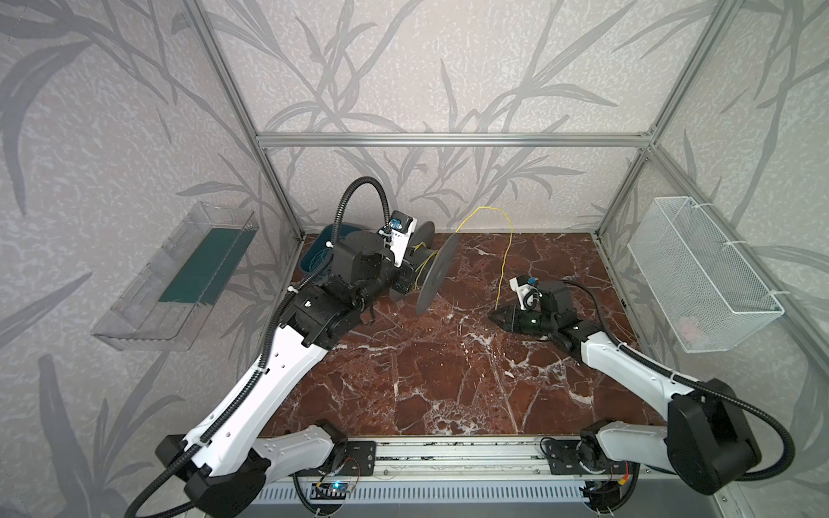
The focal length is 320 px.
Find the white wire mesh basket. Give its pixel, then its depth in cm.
(713, 295), 63.2 cm
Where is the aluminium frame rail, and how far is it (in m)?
(265, 141), 0.959 m
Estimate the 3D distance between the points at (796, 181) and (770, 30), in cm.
32.3
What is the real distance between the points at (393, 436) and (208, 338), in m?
0.523
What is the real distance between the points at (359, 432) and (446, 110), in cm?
90.3
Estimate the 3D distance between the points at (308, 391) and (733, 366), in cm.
103.9
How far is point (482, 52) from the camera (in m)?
0.813
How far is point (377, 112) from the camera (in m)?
0.925
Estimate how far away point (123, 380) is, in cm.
58.4
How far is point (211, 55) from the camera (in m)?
0.774
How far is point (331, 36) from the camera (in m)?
0.781
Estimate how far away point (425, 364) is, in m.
0.909
